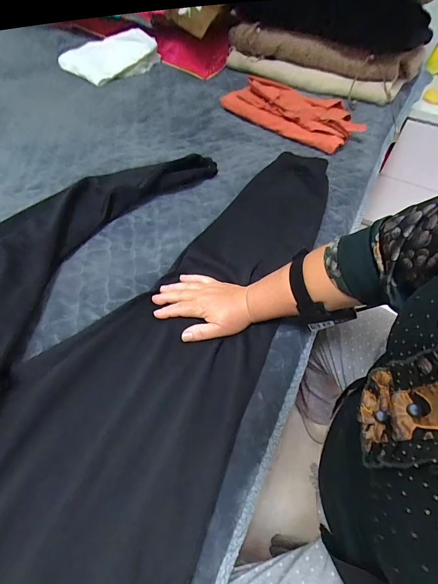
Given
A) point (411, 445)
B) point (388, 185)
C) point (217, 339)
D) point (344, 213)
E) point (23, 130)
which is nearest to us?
point (411, 445)

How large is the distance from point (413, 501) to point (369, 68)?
43.11 inches

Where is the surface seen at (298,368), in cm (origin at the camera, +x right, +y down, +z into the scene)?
(11.3, 10.9, 45.8)

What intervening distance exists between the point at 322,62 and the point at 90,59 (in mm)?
659

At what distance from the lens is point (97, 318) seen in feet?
1.491

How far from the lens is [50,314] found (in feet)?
1.489

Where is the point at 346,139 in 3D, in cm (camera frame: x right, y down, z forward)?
(30.4, -36.5, 77.1)

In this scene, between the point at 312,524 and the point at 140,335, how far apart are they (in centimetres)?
63.8

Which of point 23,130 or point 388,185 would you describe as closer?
point 23,130

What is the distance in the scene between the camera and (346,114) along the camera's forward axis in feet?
2.797

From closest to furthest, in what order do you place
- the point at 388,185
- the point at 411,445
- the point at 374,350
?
the point at 411,445, the point at 374,350, the point at 388,185

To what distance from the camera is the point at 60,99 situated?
83.2cm

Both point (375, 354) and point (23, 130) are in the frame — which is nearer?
point (375, 354)

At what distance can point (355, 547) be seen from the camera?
29.9cm

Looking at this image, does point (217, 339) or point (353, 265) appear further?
point (217, 339)

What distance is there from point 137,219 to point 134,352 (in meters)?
0.267

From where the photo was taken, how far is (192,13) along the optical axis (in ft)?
2.876

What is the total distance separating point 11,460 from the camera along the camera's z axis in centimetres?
32.8

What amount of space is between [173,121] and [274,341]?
657 millimetres

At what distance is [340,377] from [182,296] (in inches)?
11.74

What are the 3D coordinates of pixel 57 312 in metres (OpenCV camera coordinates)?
(-0.228, 0.029, 0.457)

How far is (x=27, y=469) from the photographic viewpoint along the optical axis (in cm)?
32.4

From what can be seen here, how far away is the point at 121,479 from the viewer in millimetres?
333
